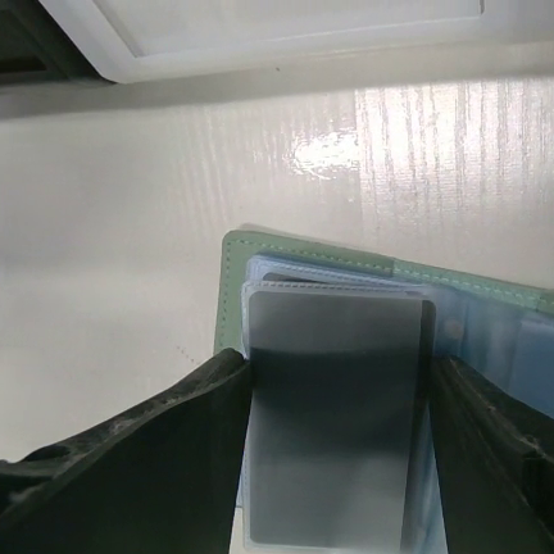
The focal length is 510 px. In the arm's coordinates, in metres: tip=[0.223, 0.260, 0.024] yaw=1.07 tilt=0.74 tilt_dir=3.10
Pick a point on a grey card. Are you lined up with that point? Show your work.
Grey card: at (334, 436)
Spot straight below the gripper: (341, 366)
Offset right in the image ≈ -0.002 m
Offset up in the image ≈ -0.022 m
Image right, in the arm's axes = (cos(yaw), sin(yaw)) = (cos(1.07), sin(1.07)) = (0.480, 0.877)
Image up, in the arm's axes = (-sin(yaw), cos(yaw)) = (-0.877, 0.480)
Move = offset right · image right + offset up · image up = -0.002 · (0.480, 0.877) + (-0.022) · (-0.877, 0.480) = (0.018, -0.012) m
New position = tip + move = (0.223, 0.260) + (0.018, -0.012) = (0.241, 0.248) m
Length of the move = √(0.018² + (-0.012)²) = 0.022 m
Lined up (within 0.02 m)? 0.022 ≥ 0.02, so no
